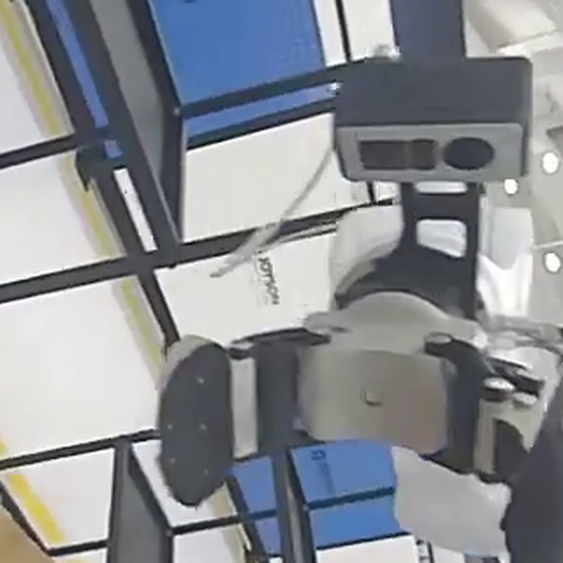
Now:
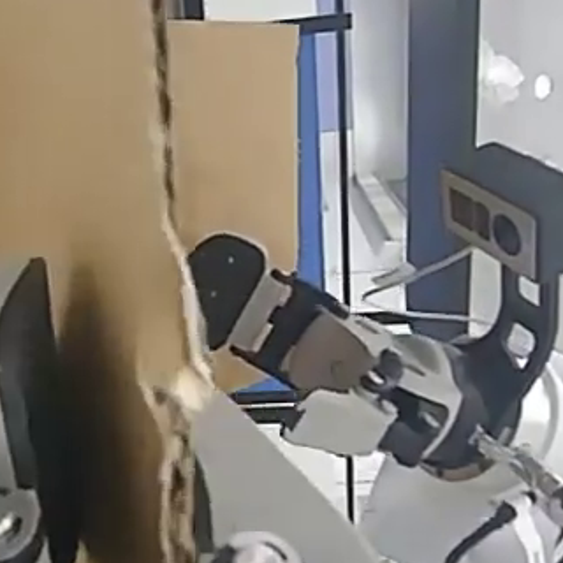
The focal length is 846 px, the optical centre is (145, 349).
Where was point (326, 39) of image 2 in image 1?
out of view
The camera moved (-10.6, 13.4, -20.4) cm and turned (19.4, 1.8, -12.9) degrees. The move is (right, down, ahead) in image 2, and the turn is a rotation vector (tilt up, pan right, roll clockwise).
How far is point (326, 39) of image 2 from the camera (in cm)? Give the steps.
Same point in image 1: out of view, so can't triangulate
Depth ≈ 302.7 cm
